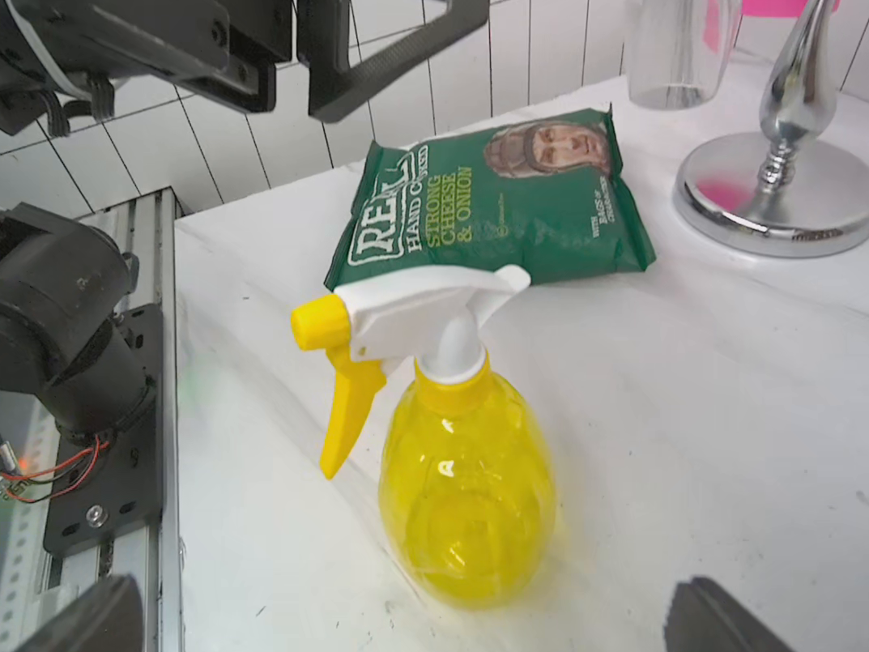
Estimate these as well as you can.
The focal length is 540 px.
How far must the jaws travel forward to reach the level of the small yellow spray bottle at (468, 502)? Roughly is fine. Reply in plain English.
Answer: Projected onto the approach axis, the distance from the fingertips to the small yellow spray bottle at (468, 502) comes to 111 mm.
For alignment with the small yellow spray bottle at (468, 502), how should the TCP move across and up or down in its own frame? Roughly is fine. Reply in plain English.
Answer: In the gripper frame, pointing the fingers straight at the small yellow spray bottle at (468, 502) calls for a shift of 25 mm to the right and 92 mm down.
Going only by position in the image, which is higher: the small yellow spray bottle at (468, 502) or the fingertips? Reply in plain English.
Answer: The small yellow spray bottle at (468, 502) is higher in the image.
